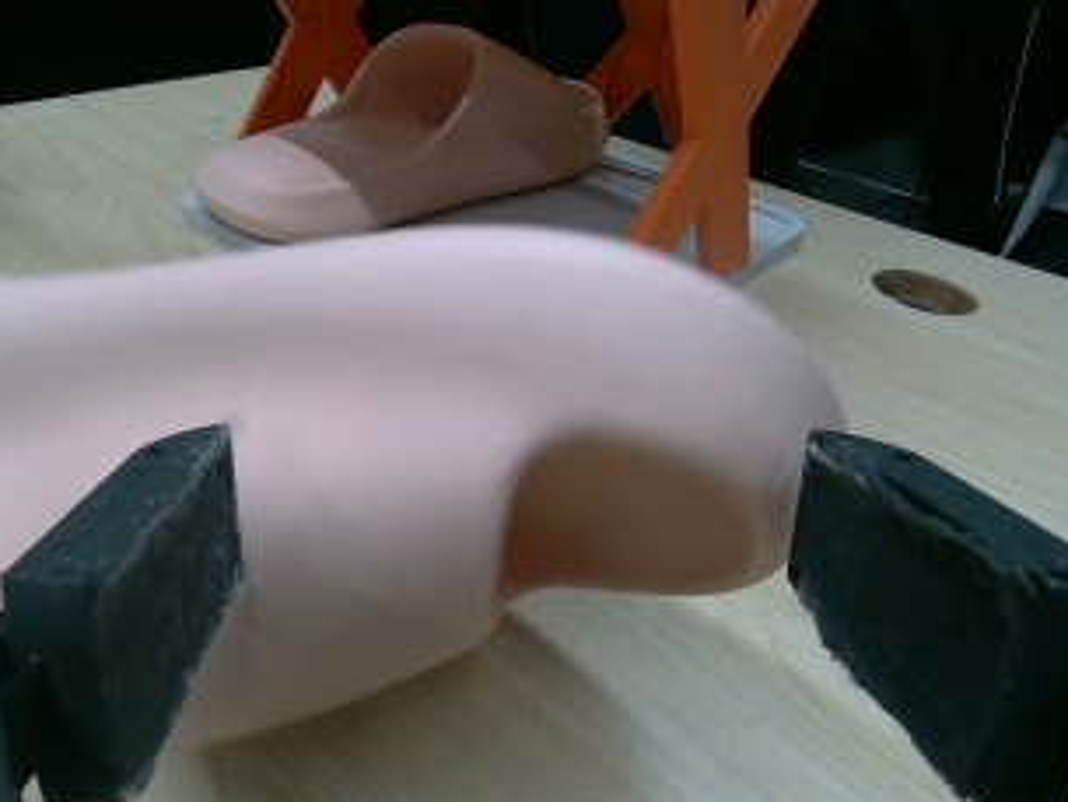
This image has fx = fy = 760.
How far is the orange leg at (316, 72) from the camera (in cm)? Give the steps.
Actual size ≈ 4.5 cm
Edge pixels: (275, 61), (350, 82)
Size in pixels = sqrt((350 - 275)^2 + (82 - 61)^2) = 78 px
Distance from the camera = focal length * actual size / size in pixels = 760 * 4.5 / 78 = 43.8 cm
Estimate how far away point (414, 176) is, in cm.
37.5
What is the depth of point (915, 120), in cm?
198.2
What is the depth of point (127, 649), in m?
0.07
